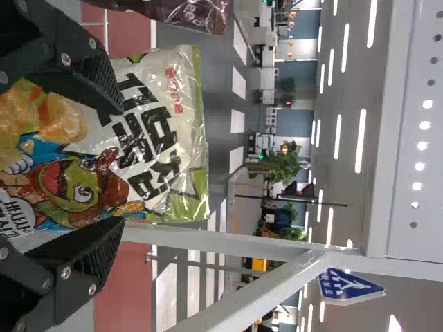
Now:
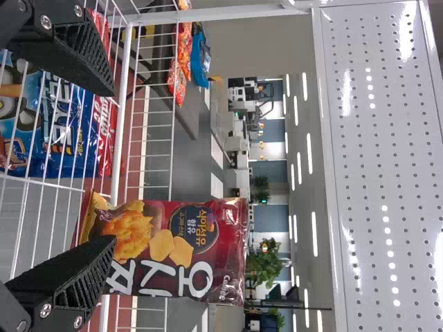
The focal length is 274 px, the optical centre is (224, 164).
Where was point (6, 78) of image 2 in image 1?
out of view
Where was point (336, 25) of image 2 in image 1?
out of view
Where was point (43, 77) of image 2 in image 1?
out of view
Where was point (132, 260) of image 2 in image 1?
out of view
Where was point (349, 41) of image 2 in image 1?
out of view
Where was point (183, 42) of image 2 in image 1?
out of view
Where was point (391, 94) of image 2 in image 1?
out of view
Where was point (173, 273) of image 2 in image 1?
out of view
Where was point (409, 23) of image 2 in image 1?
out of view
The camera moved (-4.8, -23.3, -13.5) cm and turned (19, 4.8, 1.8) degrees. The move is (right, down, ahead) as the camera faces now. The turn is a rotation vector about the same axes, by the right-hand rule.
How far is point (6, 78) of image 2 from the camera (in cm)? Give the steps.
Same point in image 1: out of view, so can't triangulate
Depth: about 38.7 cm
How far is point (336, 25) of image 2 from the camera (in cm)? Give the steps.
Same point in image 1: out of view, so can't triangulate
Depth: about 45.9 cm
